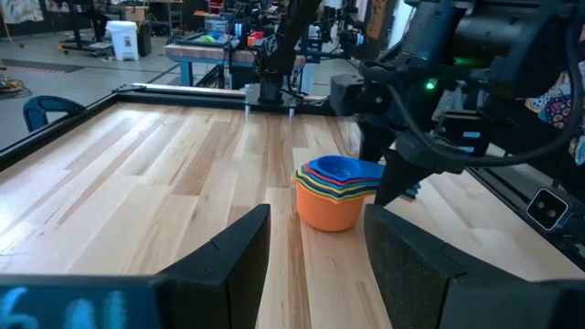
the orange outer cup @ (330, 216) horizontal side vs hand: right
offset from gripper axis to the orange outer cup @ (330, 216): right 3.1 cm / down 11.5 cm
